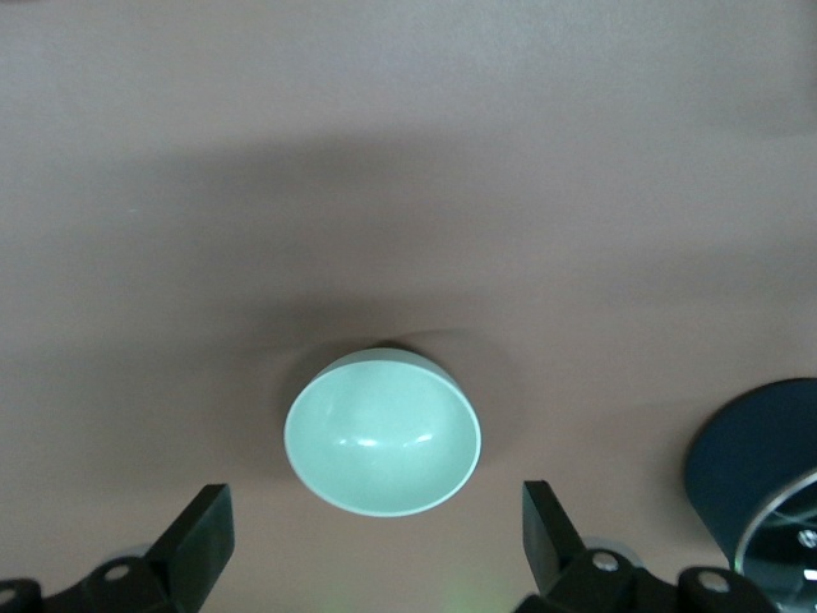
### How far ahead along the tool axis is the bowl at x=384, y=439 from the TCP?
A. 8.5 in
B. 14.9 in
A

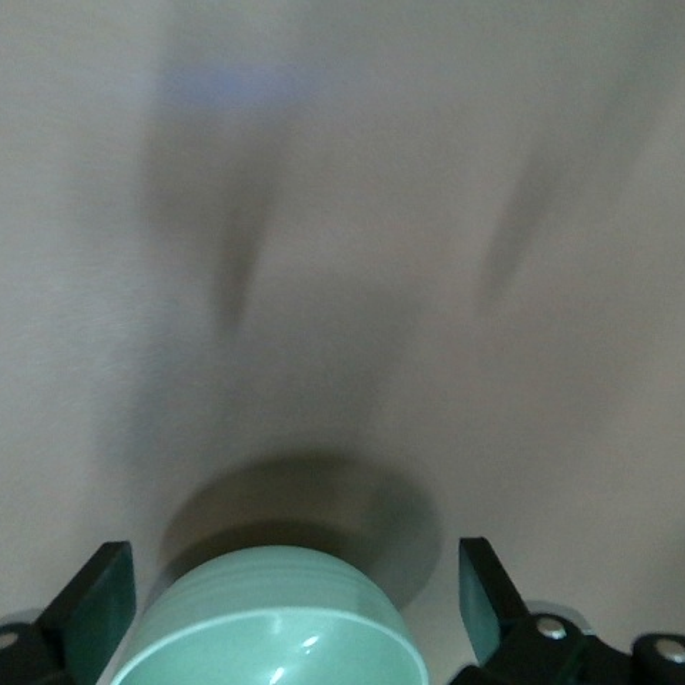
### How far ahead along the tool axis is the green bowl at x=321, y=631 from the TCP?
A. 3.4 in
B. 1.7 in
A

